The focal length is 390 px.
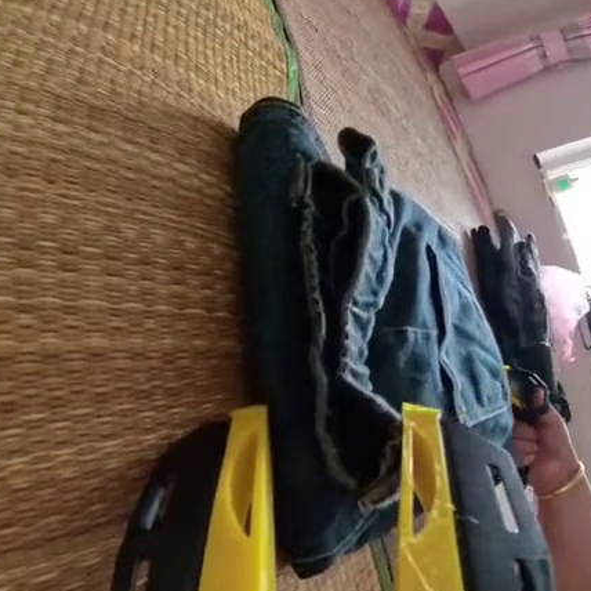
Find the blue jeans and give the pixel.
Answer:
(351,309)

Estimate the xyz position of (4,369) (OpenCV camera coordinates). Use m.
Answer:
(-0.128, 0.023, 0.143)

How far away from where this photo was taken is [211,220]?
0.910ft

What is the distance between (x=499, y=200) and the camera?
2.241m

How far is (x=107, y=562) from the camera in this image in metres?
0.136

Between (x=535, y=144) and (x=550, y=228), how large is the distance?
56.9 centimetres

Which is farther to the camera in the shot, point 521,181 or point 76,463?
point 521,181

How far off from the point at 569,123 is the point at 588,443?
2.010 meters

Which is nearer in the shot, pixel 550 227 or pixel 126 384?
pixel 126 384

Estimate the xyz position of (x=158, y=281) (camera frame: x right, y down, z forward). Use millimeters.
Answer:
(-81, -11, 226)

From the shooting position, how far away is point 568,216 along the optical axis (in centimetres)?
210.8

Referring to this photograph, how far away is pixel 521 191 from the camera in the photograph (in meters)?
2.172

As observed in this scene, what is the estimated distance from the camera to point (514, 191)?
219.3cm

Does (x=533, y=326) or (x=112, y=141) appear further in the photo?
(x=533, y=326)

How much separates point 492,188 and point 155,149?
8.141 feet

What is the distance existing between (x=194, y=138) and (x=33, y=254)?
0.163 m

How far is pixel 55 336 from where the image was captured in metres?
0.169

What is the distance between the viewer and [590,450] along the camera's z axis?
5.757 ft
